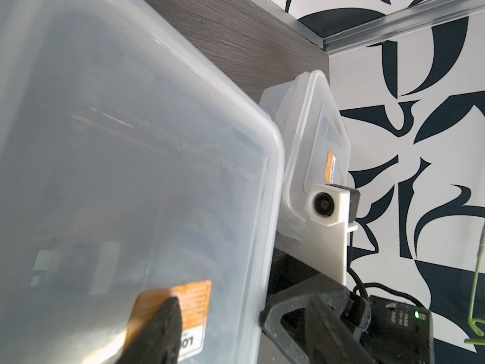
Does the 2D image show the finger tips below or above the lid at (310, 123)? Below.
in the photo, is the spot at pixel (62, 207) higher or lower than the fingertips Higher.
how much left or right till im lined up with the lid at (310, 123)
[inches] 3.2 in to the right.
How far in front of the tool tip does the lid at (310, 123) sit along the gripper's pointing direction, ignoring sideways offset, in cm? Roughly 19.6 cm.
